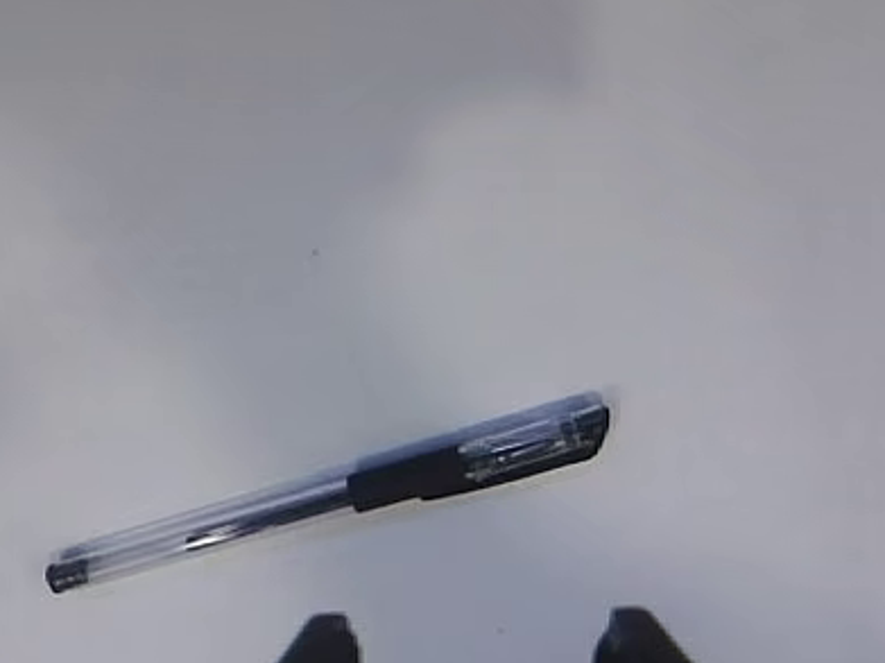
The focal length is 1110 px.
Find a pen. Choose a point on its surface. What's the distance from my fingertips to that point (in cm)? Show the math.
Where the fingertips would meet: at (469, 643), depth ≈ 12.1 cm
Pen: at (557, 433), depth ≈ 27.6 cm
Forward = object depth − fingertip depth = 27.6 − 12.1 = 15.5 cm
Right of the fingertips ≈ 2.1 cm
Down from the fingertips ≈ -2.0 cm
Distance = √(forward² + right² + down²) = √(15.5² + 2.1² + (-2.0)²) = 15.8 cm
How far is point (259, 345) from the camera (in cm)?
27.8
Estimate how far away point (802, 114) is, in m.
0.259
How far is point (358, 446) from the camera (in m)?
0.284
